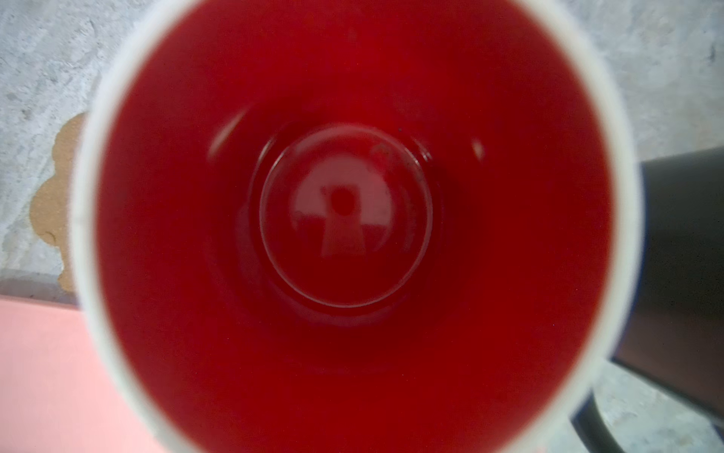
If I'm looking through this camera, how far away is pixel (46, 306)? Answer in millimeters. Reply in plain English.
Pixel (46, 306) is at a depth of 159 mm.
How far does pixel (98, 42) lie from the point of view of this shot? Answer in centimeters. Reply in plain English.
From the lens, pixel (98, 42) is about 16.3 cm away.
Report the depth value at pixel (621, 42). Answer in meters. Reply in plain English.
Measured from the camera, pixel (621, 42) is 0.148 m away.
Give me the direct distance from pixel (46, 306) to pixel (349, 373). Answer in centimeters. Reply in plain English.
The direct distance between pixel (46, 306) and pixel (349, 373) works out to 20.7 cm.
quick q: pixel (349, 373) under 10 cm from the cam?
yes
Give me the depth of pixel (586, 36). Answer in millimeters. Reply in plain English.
Pixel (586, 36) has a depth from the camera of 149 mm.
